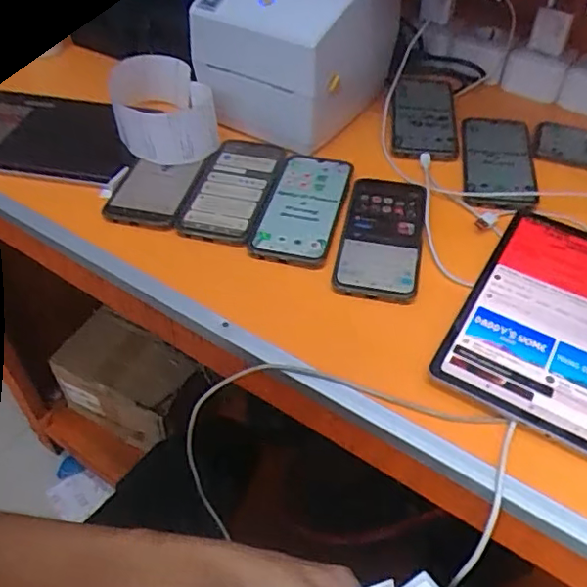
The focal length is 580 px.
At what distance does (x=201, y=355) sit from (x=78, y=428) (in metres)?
0.75

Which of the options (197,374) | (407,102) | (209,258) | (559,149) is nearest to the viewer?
(209,258)

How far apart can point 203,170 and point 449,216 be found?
275 mm

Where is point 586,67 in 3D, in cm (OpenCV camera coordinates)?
(38.6, -29.8, 76.9)

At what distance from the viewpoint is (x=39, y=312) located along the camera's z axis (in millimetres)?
817

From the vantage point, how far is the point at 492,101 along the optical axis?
0.79 m

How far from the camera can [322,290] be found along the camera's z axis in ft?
1.81

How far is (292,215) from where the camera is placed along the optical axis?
609 mm

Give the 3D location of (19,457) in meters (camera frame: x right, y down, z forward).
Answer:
(-0.596, 0.356, 1.269)

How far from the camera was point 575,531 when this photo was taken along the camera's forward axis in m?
0.40

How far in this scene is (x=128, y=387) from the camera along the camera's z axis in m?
1.08

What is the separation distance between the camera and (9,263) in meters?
0.77

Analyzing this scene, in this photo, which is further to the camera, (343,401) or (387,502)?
(387,502)

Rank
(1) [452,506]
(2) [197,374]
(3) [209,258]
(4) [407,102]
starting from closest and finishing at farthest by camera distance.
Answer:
(1) [452,506], (3) [209,258], (4) [407,102], (2) [197,374]

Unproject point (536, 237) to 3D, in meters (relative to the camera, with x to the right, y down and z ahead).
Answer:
(0.248, -0.057, 0.596)

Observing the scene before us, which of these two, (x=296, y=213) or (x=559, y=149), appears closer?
(x=296, y=213)

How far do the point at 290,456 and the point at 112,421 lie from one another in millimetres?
464

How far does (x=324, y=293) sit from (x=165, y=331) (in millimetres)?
155

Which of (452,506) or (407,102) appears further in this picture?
(407,102)

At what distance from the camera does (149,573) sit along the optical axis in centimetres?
45.0

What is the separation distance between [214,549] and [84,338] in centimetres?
73.2

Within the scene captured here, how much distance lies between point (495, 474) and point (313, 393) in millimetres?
151

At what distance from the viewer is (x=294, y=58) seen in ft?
1.97
